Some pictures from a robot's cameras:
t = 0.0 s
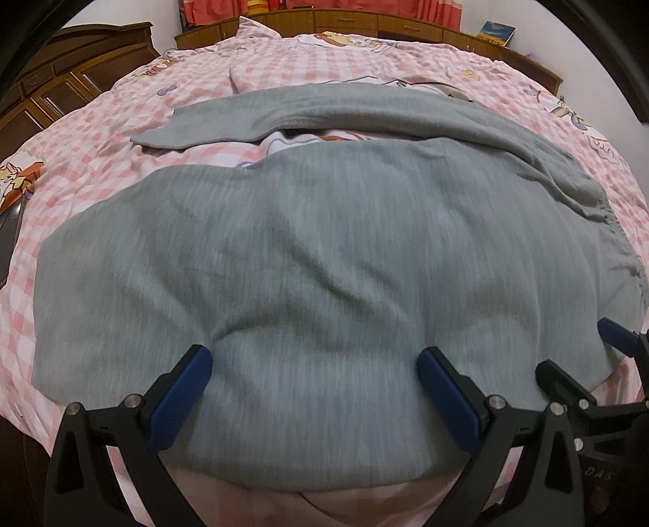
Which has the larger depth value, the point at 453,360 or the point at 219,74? the point at 219,74
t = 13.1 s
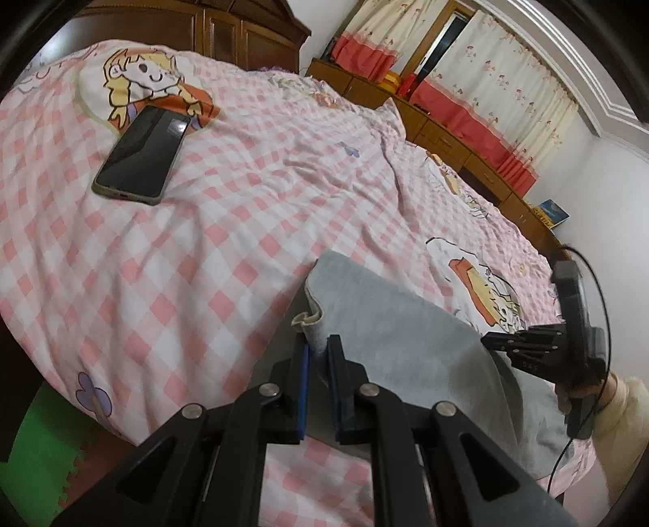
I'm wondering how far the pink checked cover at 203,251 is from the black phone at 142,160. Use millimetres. around 144 mm
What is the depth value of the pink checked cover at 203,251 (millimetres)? around 167 mm
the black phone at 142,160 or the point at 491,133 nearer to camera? the black phone at 142,160
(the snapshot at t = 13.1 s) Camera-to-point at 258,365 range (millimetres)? around 155 mm
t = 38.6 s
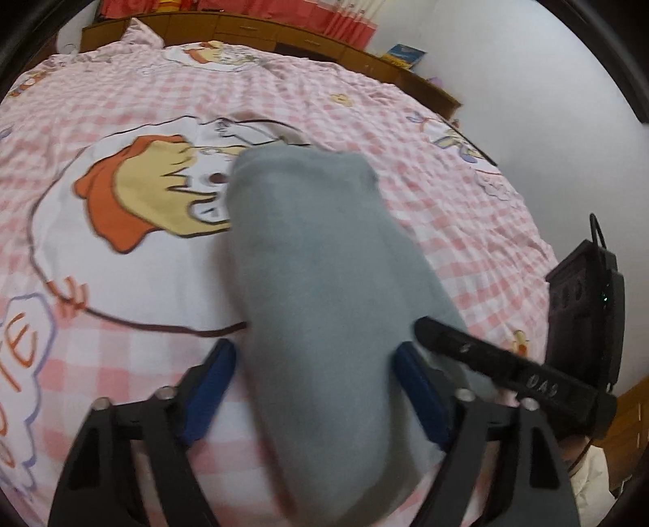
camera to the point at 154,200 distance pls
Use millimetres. around 142 mm
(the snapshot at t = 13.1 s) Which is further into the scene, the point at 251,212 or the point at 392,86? the point at 392,86
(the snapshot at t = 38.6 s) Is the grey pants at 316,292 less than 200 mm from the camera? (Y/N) Y
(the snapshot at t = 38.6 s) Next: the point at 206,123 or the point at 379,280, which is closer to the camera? the point at 379,280
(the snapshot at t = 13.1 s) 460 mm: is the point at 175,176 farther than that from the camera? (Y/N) N
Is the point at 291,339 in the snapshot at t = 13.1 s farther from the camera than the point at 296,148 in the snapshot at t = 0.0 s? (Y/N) Y
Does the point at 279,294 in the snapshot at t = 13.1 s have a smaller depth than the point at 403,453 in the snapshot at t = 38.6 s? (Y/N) N
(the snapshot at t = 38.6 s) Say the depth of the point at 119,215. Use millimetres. around 126 mm
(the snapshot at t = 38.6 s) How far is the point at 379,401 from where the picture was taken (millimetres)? around 99 mm
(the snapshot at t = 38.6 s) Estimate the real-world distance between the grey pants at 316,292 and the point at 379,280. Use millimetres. around 43 mm
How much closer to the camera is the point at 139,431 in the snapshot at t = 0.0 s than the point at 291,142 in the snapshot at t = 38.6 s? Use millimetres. 211 mm
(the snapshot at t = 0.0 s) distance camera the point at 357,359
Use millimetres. around 96 mm
